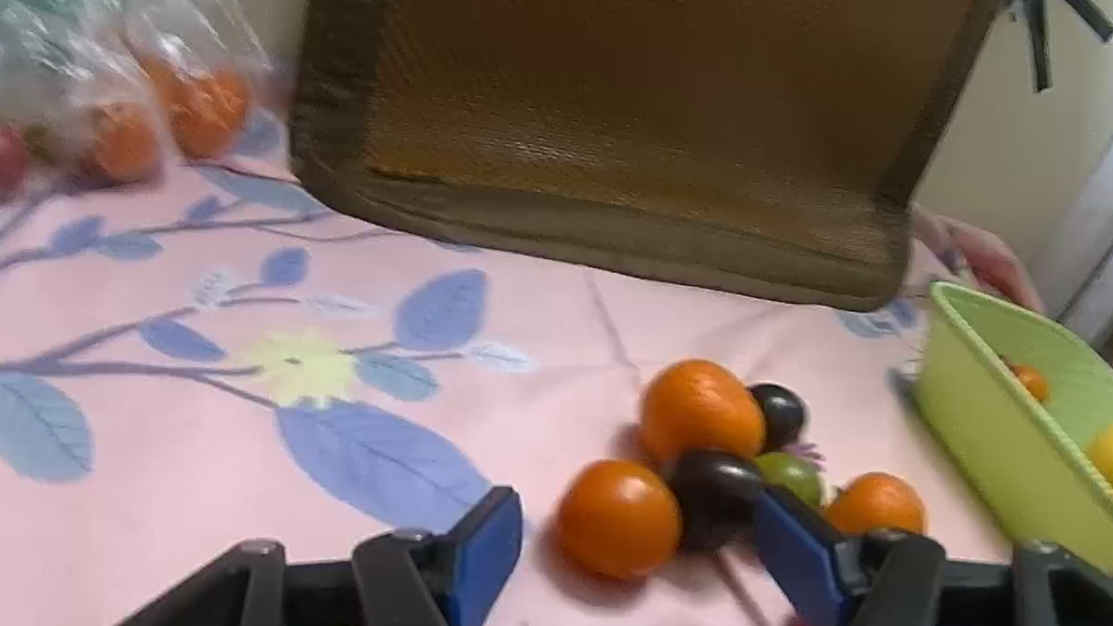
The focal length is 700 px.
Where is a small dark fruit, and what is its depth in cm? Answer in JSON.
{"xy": [716, 487], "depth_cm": 17.1}
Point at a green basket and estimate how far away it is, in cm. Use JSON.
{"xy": [1016, 449], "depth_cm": 25.5}
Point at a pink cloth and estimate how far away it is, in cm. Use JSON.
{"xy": [111, 374], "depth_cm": 13.9}
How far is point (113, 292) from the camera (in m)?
0.159
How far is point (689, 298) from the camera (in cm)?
30.2
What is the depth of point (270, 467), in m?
0.146
